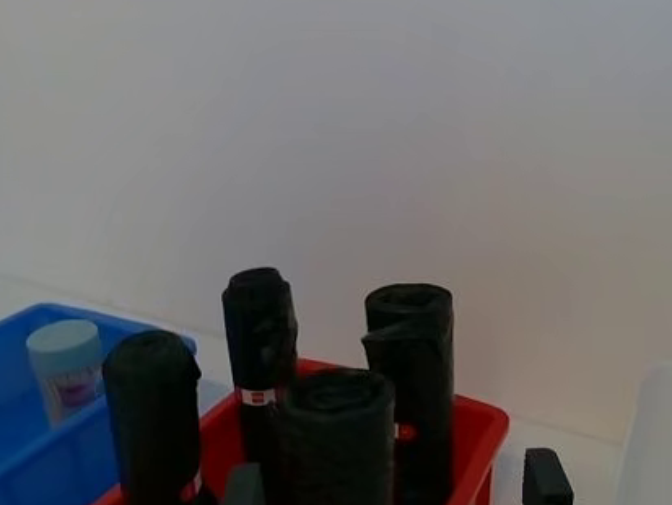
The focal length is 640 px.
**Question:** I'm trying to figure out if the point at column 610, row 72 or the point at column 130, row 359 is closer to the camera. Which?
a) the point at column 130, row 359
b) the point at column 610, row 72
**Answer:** a

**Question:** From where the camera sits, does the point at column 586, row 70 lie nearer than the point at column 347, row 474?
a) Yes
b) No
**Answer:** b

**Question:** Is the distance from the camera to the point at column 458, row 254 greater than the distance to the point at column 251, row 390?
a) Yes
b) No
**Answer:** a

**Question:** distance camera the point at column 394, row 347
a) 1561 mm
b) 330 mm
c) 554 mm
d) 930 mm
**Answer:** b

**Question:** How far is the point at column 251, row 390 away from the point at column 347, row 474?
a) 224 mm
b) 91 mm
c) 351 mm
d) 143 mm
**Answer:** d

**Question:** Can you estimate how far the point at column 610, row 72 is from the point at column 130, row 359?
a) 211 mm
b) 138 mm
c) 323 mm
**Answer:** c

